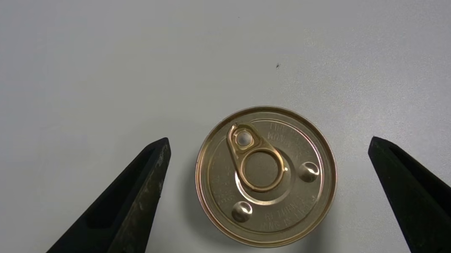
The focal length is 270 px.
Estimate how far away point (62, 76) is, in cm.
18.1
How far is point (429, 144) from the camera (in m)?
0.16
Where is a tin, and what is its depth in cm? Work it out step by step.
Location: (267, 171)
Opposite edges: (195, 176), (336, 176)
Apparent size = 336 - 195 = 141 px
True size ≈ 6.7 cm
Distance from the camera = focal length × true size / apparent size = 270 × 6.7 / 141 = 12.8 cm
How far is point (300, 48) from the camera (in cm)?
17.5
